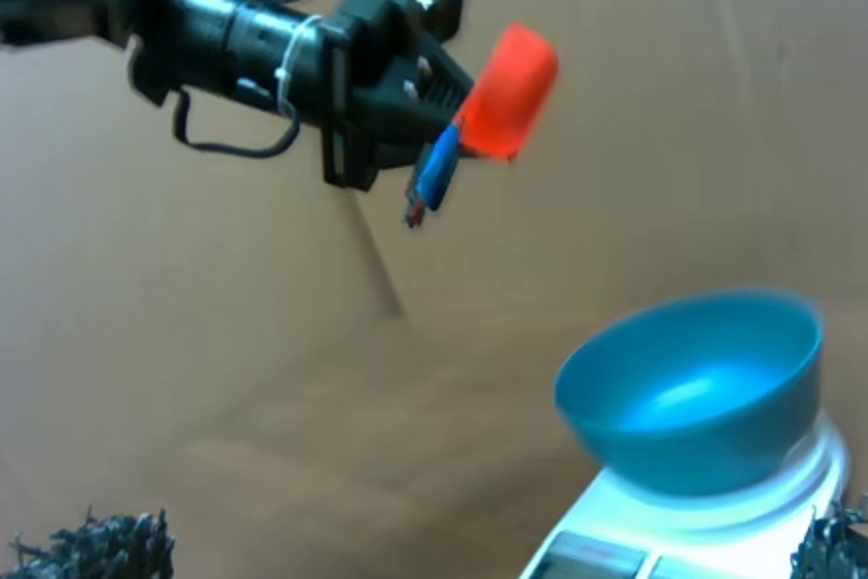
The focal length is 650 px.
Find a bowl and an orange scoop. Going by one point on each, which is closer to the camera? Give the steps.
Bowl: at (687, 386), depth: about 47.0 cm
Orange scoop: at (501, 106), depth: about 30.1 cm
Compare the depths: 30.1 < 47.0
Closer: orange scoop
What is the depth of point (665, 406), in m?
0.465
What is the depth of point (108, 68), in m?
0.849
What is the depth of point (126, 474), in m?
0.907
